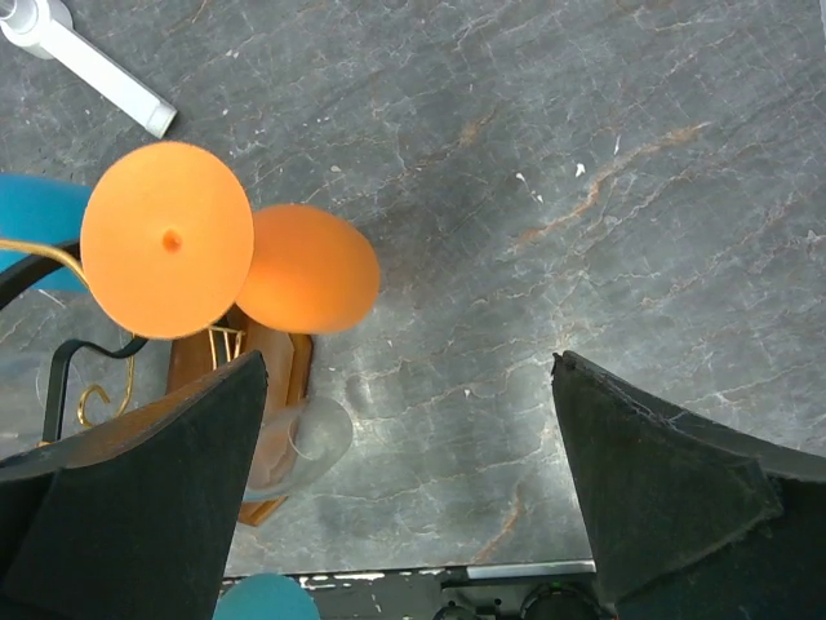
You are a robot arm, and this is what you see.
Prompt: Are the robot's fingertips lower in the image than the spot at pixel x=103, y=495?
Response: no

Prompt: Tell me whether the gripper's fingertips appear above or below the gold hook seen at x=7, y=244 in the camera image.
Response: below

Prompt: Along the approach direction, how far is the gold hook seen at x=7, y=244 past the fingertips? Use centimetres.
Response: 7.4

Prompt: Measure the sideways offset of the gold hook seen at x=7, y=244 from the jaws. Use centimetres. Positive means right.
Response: -16.9

